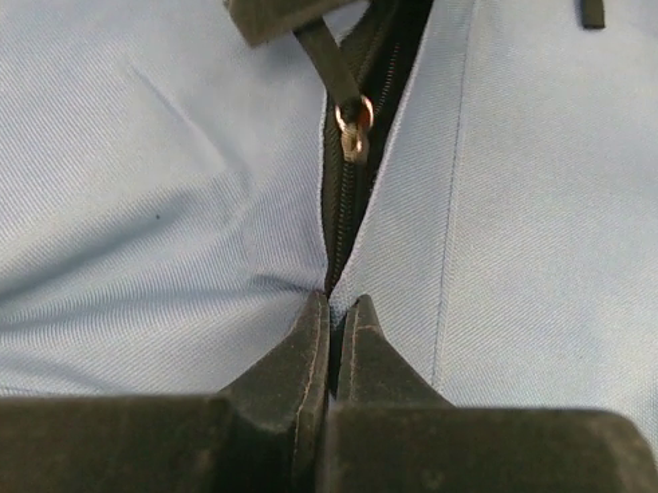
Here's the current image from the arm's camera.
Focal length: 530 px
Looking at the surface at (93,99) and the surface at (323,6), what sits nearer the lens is the surface at (323,6).
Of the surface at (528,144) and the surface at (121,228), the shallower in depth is the surface at (121,228).
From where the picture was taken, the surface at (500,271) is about 18 centimetres away.
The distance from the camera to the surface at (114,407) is 4 centimetres.
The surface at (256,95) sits 20 centimetres from the camera.
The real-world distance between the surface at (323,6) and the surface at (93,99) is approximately 10 centimetres.
